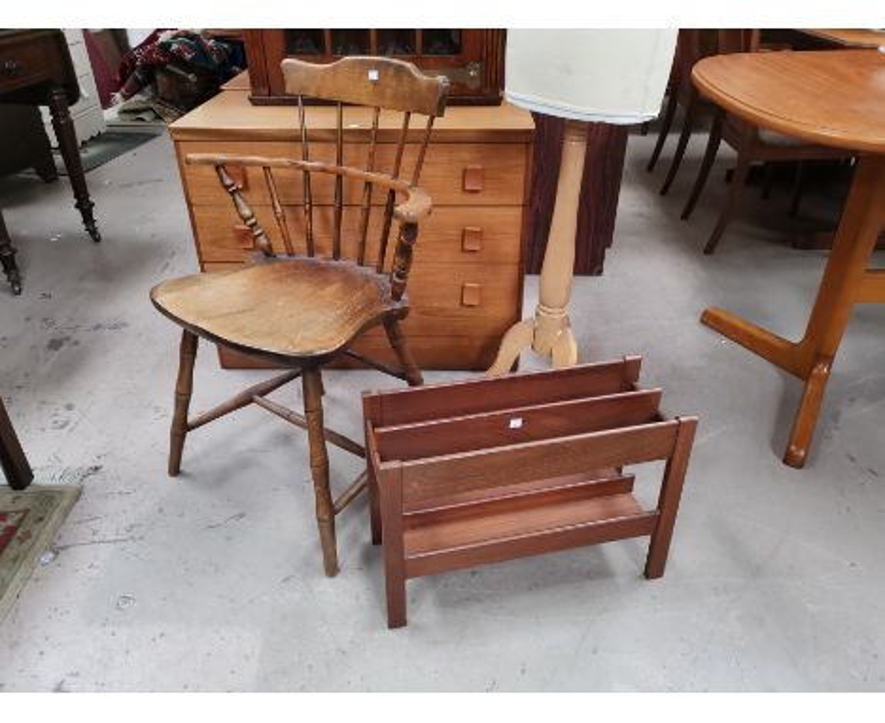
what is distance between the drawer front at pixel (x=437, y=173) and the windsor stick back chair at pixel (x=314, y=258)
No need to be exact. Don't use digits.
Answer: Thirty-two centimetres.
Please report the distance between the lens and the teak chest of drawers at pixel (x=447, y=241). No need to be exact. Don't use digits.
Answer: Two hundred nine centimetres.
Given the spot at pixel (x=555, y=413) and the chest of drawers top at pixel (x=354, y=123), return the one closer to the camera.
Answer: The spot at pixel (x=555, y=413).
How far away from the viewer does the drawer front at pixel (x=437, y=173) sit? No need to be exact. Don't use digits.
Answer: Two hundred one centimetres.
What's the spatial distance between the spot at pixel (x=165, y=525) and the chest of drawers top at pixel (x=354, y=123)? No need to be exact. Don't use digits.
Answer: Ninety centimetres.
